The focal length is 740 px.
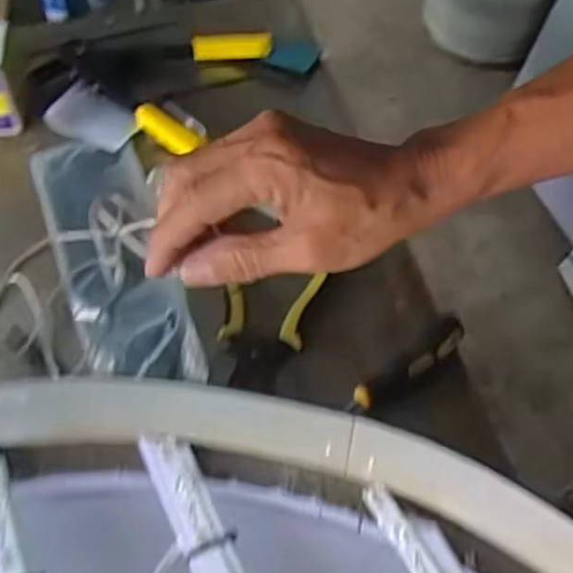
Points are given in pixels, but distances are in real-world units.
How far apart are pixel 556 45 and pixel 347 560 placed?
1486 mm

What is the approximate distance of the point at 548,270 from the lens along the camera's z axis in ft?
5.385

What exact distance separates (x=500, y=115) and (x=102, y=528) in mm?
442

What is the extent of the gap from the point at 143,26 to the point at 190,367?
19.97 inches

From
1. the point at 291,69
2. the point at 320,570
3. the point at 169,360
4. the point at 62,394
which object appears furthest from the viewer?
the point at 291,69

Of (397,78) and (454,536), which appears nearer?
(454,536)

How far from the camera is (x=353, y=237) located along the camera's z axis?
34.6 centimetres

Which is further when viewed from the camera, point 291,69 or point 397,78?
point 397,78

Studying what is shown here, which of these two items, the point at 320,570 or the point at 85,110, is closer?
the point at 320,570

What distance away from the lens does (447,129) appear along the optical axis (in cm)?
37.0

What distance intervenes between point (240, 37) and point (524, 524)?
620 mm

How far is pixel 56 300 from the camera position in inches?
25.88

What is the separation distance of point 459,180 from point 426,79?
73.39 inches

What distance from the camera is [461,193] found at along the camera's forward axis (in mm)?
358

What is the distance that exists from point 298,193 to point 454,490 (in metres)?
0.210

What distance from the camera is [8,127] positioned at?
0.777 m

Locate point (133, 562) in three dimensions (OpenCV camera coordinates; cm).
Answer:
(-11.9, 21.6, 59.0)

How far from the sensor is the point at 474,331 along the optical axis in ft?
5.155

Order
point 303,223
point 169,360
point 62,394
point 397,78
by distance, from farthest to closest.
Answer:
point 397,78 > point 169,360 > point 62,394 > point 303,223

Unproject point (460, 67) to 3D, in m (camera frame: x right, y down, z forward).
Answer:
(0.503, -0.632, 2.098)

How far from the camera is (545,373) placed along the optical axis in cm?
149.2

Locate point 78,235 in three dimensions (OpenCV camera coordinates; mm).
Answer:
(-191, -47, 686)

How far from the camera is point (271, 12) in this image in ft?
3.096
